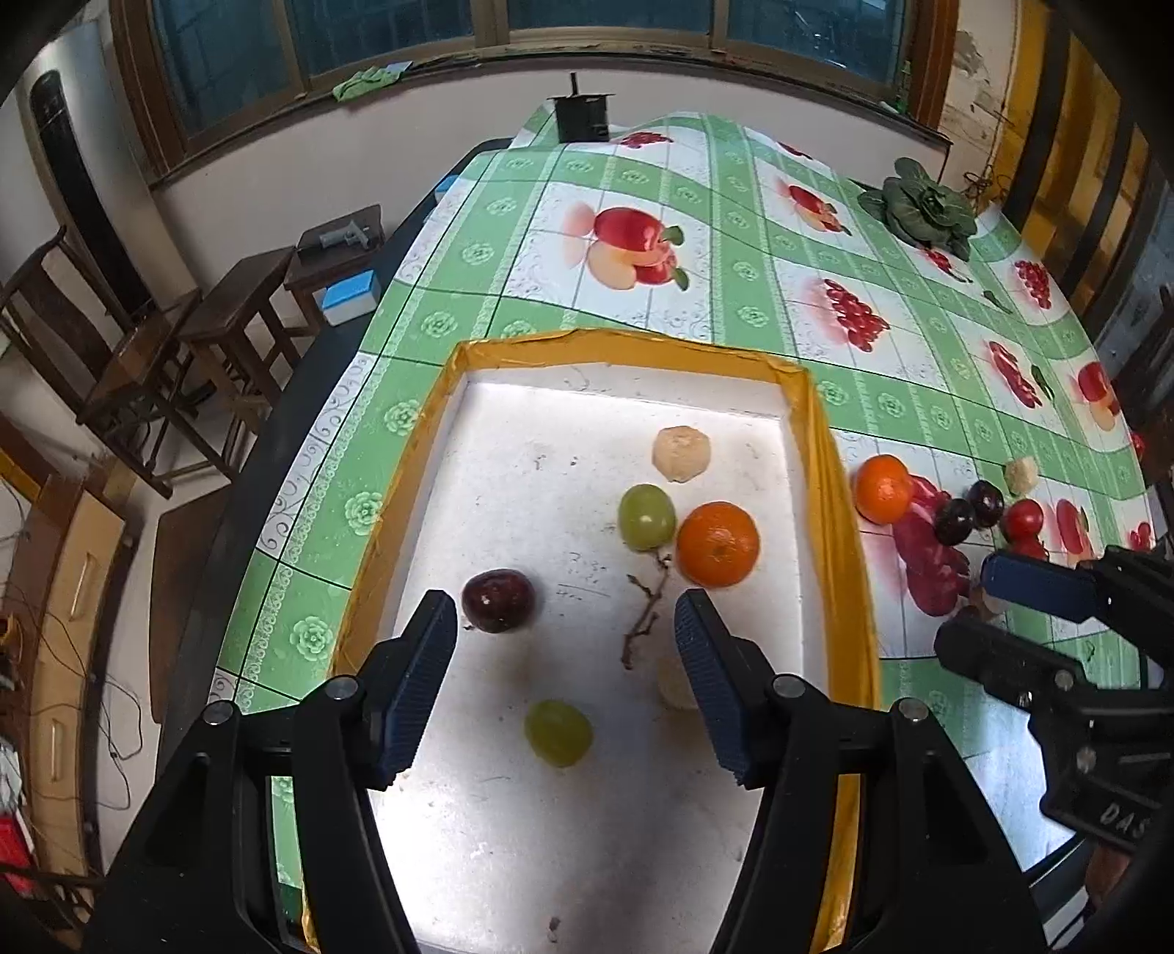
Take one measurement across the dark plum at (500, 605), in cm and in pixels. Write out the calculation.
Real span ≈ 2.5 cm
Edge pixels: (491, 570), (507, 632)
Span in pixels = √((507 - 491)² + (632 - 570)²) = 64 px
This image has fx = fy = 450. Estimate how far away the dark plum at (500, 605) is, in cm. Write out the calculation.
Distance from the camera = focal length × real span / span in pixels = 450 × 2.5 / 64 = 17.6 cm
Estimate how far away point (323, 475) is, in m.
0.208
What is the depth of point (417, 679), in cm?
8.5
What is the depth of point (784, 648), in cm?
17.3
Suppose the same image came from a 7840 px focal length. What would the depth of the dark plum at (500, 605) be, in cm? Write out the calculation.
Distance from the camera = focal length × real span / span in pixels = 7840 × 2.5 / 64 = 306.2 cm
